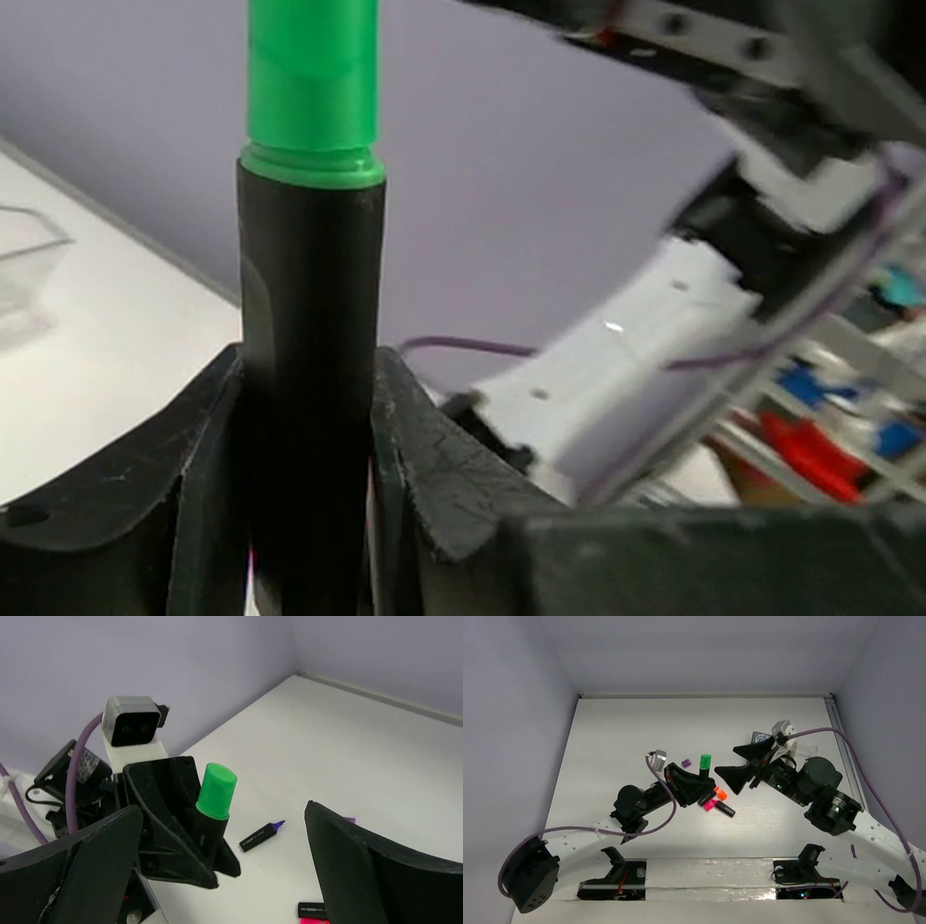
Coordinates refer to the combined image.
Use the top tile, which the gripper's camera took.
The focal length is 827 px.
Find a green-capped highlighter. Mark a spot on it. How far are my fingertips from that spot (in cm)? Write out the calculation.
Where the fingertips would meet: pixel (310, 359), depth ~ 14.9 cm
Green-capped highlighter: pixel (312, 28), depth ~ 9.2 cm
Forward = object depth - fingertip depth = 9.2 - 14.9 = -5.7 cm
Right of the fingertips ~ 0.2 cm
Down from the fingertips ~ -4.3 cm
Total distance = sqrt(forward**2 + right**2 + down**2) = sqrt((-5.7)**2 + 0.2**2 + (-4.3)**2) = 7.1 cm
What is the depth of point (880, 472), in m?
3.668
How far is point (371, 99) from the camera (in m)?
0.098
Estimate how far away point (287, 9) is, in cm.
9.2
